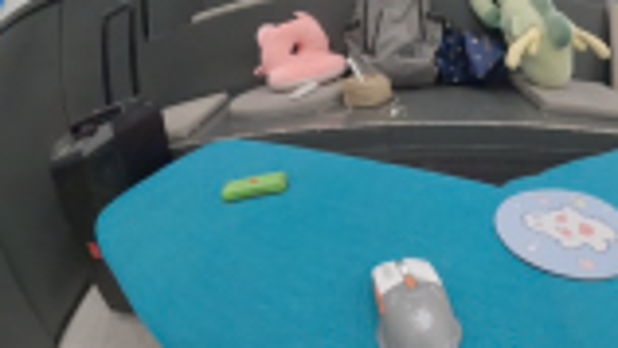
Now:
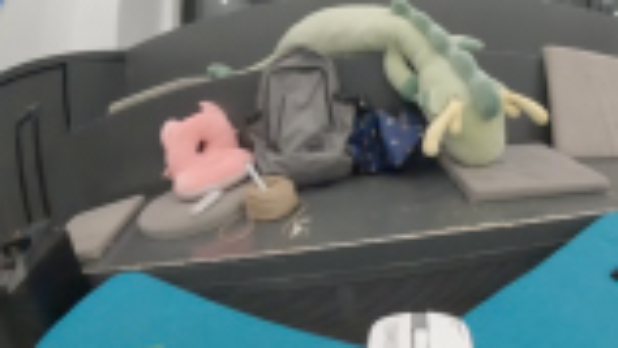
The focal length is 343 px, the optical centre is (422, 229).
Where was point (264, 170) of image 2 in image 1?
[360, 68]
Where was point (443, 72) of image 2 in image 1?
[524, 5]
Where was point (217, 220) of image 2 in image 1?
[315, 104]
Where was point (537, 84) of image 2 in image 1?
[601, 29]
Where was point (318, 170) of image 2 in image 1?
[409, 73]
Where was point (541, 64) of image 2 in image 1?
[605, 14]
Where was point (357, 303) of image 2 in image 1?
hidden
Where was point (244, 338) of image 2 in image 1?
[362, 169]
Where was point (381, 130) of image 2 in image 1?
[466, 47]
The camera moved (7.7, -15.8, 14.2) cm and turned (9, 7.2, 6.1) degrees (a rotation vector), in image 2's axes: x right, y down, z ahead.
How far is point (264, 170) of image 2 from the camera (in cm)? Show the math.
Same point in image 1: (360, 68)
Lens distortion: too large to triangulate
Estimated depth ≈ 94.0 cm
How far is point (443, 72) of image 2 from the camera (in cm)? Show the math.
Same point in image 1: (524, 5)
Lens distortion: too large to triangulate
Estimated depth ≈ 92.9 cm
